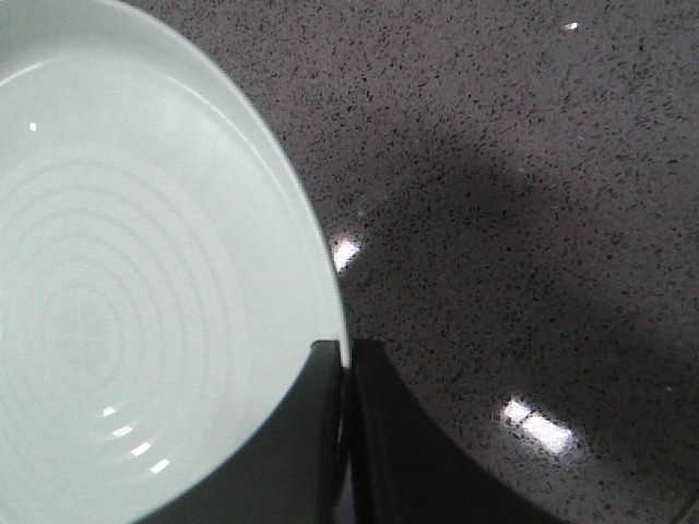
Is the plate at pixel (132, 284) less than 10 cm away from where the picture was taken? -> nope
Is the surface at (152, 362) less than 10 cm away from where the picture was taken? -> nope
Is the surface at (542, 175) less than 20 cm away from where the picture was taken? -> nope
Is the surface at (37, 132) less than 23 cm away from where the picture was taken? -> yep
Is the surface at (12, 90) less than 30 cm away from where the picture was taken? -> yep
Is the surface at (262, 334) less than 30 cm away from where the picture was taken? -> yep
